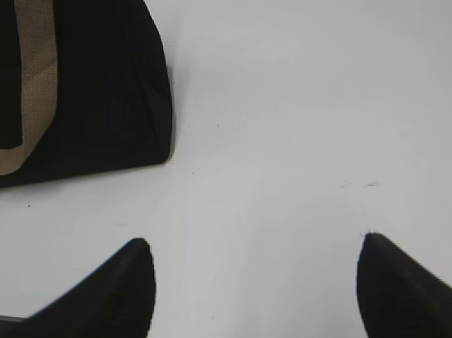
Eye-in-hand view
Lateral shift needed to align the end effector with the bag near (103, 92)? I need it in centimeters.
12.3 centimetres left.
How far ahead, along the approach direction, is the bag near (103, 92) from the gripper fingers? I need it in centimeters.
About 24.3 centimetres.
